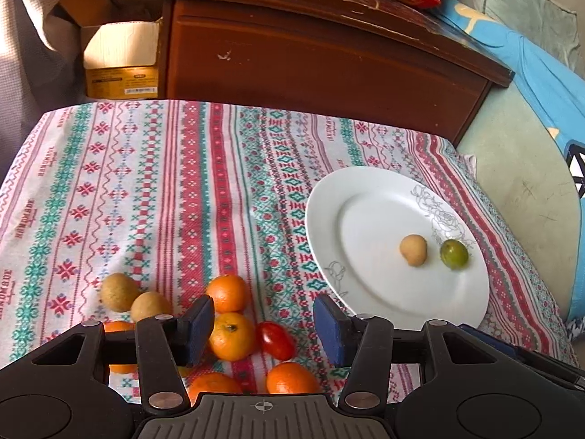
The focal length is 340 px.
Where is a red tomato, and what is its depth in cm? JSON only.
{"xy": [275, 340], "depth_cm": 20.7}
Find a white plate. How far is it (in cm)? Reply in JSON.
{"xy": [359, 225], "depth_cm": 30.6}
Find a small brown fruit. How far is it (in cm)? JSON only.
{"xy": [413, 250], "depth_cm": 28.4}
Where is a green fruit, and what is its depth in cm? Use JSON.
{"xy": [454, 253], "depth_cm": 28.9}
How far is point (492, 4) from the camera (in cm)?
45.7
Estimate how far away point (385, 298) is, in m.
0.26
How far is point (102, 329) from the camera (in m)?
0.09
